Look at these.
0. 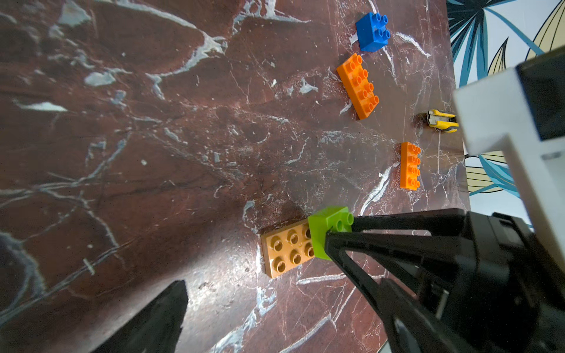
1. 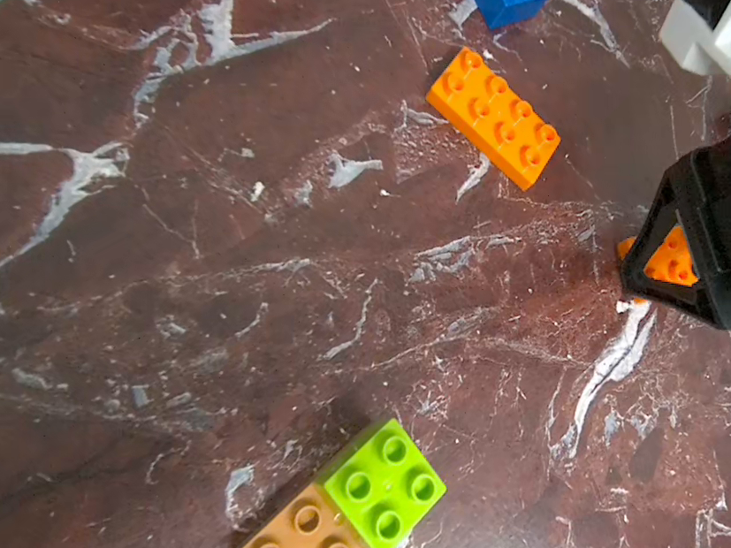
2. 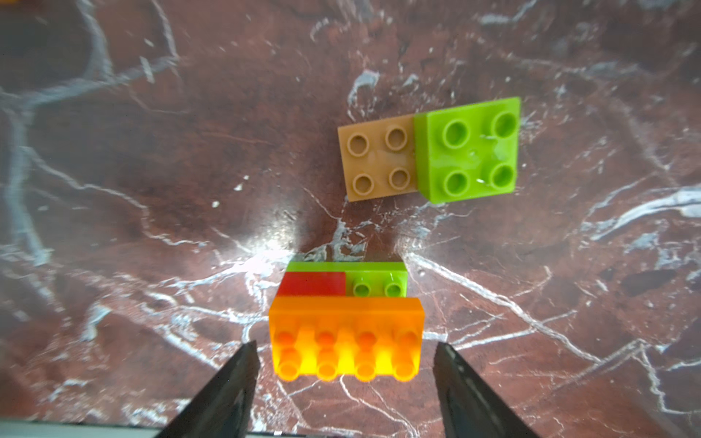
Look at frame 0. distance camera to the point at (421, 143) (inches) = 13
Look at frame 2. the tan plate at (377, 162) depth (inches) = 4
